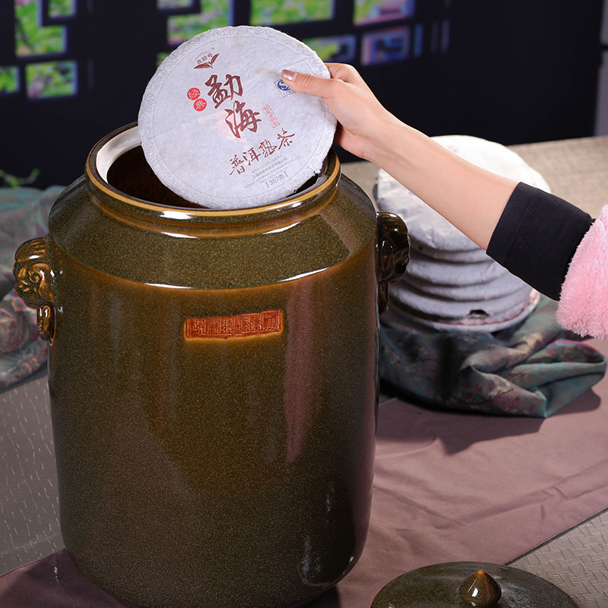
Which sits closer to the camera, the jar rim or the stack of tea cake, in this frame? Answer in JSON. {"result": "jar rim"}
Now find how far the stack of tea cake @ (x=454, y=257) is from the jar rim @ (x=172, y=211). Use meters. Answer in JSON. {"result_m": 0.63}
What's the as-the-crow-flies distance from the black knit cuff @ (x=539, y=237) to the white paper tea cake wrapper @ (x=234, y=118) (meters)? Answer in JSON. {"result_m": 0.34}
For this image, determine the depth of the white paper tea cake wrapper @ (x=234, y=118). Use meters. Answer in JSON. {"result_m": 1.39}
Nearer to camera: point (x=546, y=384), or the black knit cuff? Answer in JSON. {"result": "black knit cuff"}
